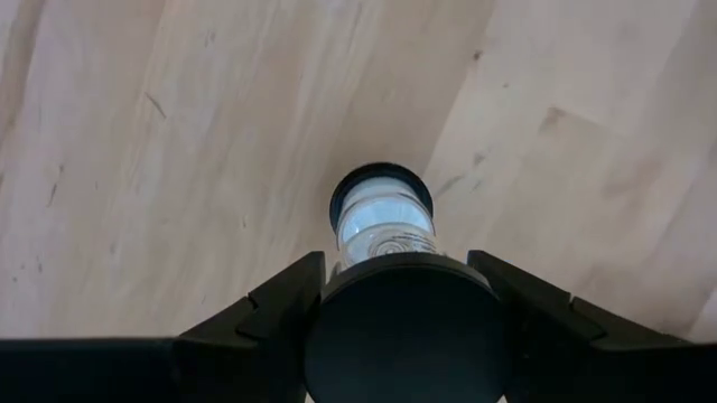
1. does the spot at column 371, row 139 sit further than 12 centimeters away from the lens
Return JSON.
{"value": true}
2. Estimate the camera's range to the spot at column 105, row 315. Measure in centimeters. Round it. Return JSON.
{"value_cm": 18}
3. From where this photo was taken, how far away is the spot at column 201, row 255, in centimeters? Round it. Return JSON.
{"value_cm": 18}
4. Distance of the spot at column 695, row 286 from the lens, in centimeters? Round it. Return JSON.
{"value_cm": 21}
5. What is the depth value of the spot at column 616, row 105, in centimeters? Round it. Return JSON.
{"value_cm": 18}
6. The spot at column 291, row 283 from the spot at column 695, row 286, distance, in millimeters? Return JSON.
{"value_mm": 249}
